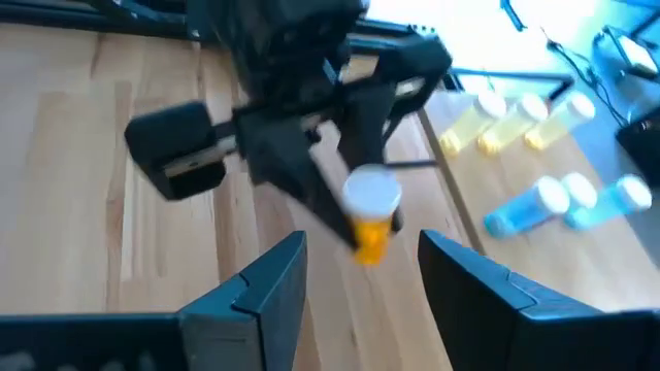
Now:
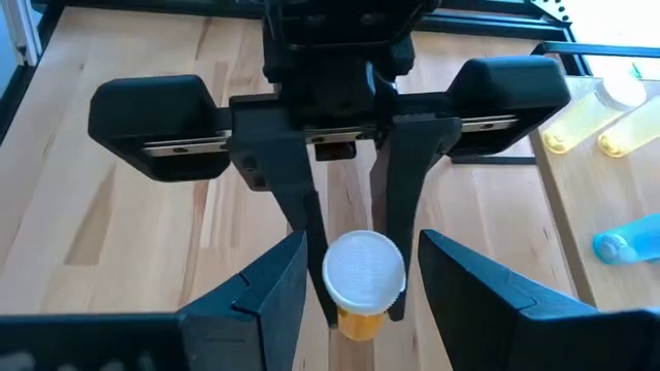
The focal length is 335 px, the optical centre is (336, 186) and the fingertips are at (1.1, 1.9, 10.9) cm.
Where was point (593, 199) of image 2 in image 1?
[480, 188]
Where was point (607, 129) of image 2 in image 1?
[483, 134]
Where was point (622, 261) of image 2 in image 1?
[506, 234]
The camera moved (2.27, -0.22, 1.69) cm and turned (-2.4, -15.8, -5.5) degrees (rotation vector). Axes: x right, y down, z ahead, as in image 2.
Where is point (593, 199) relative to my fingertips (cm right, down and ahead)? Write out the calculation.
In image 1: (480, 188)
Lens distortion: small, but the parallax is too slight for a reliable depth
Depth ≈ 23.7 cm
Right of the camera ≈ 18.4 cm
Down from the camera ≈ 0.9 cm
From the fingertips = (right, down, depth) - fingertips = (18.4, 0.9, 23.7) - (1.1, 1.9, 10.9) = (17.3, -1.0, 12.8) cm
Between the fingers? no
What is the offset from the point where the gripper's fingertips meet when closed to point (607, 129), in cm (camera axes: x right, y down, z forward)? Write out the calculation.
In image 1: (483, 134)
Lens distortion: small, but the parallax is too slight for a reliable depth
Depth ≈ 25.5 cm
Right of the camera ≈ 21.0 cm
Down from the camera ≈ -4.4 cm
From the fingertips = (right, down, depth) - fingertips = (21.0, -4.4, 25.5) - (1.1, 1.9, 10.9) = (19.9, -6.3, 14.6) cm
Between the fingers? no
